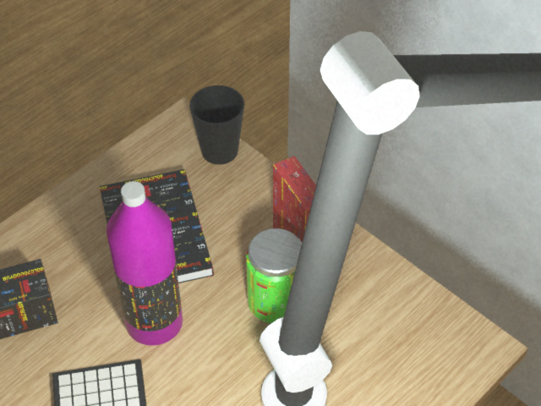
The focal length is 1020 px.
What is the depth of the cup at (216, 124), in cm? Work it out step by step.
Actual size ≈ 13.5 cm
Endpoints: (216, 85), (216, 164)
Size in the image = 164 - 85 = 79 px
Distance from the camera = focal length * actual size / size in the image = 1020 * 13.5 / 79 = 174.3 cm
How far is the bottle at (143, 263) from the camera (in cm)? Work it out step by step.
Actual size ≈ 8.6 cm
Endpoints: (113, 267), (175, 259)
Size in the image = sqrt((175 - 113)^2 + (267 - 259)^2) = 63 px
Distance from the camera = focal length * actual size / size in the image = 1020 * 8.6 / 63 = 139.2 cm
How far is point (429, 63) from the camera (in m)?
1.038
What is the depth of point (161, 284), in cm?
142.3
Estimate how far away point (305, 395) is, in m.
1.408
